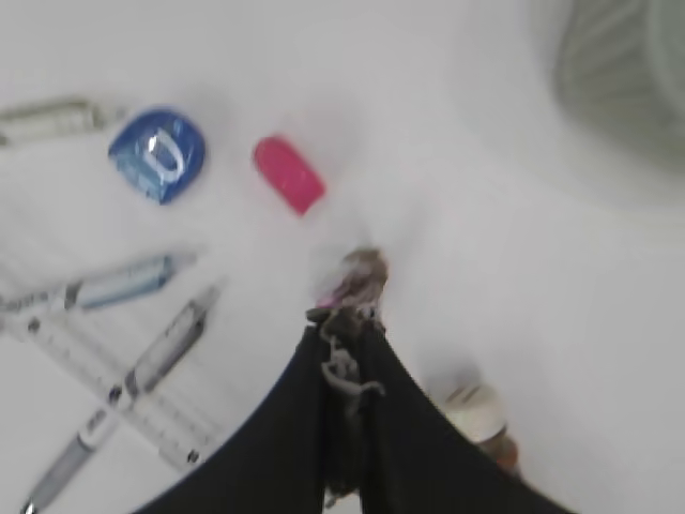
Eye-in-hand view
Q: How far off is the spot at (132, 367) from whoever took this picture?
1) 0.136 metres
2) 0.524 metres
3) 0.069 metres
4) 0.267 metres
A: 4) 0.267 metres
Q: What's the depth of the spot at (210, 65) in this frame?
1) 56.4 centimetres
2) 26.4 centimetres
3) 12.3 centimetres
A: 2) 26.4 centimetres
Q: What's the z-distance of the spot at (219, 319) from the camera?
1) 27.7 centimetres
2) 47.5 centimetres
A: 1) 27.7 centimetres
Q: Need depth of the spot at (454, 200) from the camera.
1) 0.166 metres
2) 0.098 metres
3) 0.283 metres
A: 3) 0.283 metres
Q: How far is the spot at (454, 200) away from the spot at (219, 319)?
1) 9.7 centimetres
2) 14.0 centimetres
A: 2) 14.0 centimetres
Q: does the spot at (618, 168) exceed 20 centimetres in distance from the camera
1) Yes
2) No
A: 1) Yes
